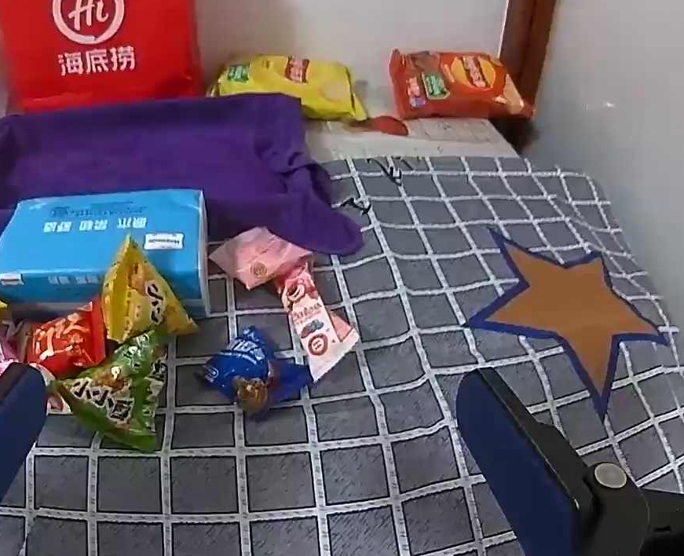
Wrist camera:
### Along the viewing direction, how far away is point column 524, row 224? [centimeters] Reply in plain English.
Depth: 45.1 centimetres.

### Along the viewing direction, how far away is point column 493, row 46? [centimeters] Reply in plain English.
Depth: 67.0 centimetres.

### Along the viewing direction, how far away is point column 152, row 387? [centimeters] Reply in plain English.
Depth: 25.7 centimetres.

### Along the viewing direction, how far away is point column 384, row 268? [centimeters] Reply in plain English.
Depth: 38.3 centimetres.

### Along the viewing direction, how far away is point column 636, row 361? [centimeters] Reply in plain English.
Depth: 33.3 centimetres.

